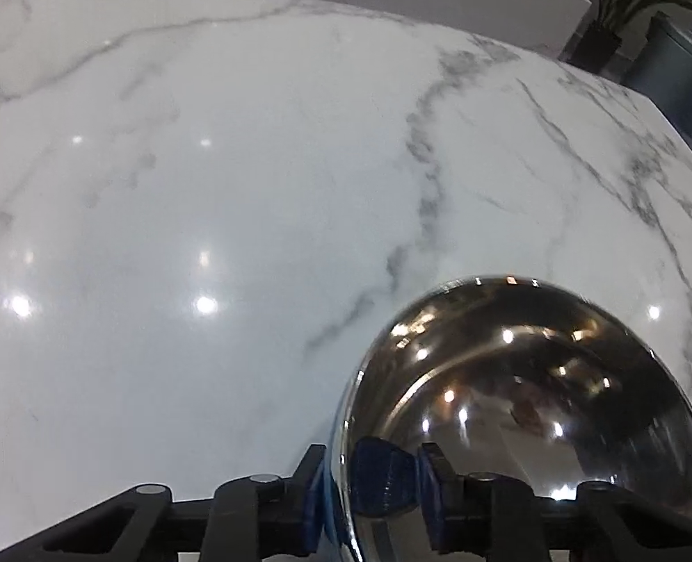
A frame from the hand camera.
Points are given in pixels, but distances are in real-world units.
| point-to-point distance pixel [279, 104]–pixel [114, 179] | 11.4 centimetres |
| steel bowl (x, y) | [533, 413] |
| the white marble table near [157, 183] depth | 23.3 centimetres |
